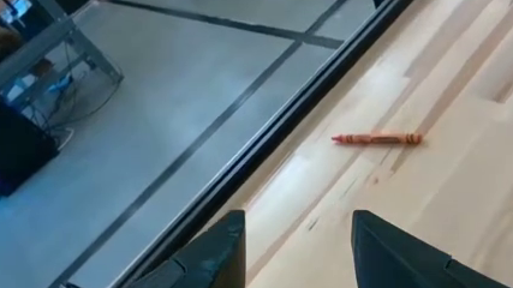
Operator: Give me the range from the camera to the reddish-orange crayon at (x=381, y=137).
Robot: Approx. 394mm
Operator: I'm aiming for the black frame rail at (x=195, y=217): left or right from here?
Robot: Left
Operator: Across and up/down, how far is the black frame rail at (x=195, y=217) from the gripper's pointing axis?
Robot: 89mm to the left, then 143mm down
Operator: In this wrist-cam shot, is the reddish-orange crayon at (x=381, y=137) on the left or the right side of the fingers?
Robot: Right
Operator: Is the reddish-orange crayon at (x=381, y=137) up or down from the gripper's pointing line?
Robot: Down
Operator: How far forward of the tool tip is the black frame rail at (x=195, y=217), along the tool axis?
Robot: Approx. 277mm
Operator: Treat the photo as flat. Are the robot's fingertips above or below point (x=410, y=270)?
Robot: Above
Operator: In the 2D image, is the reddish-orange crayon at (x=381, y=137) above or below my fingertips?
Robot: Above
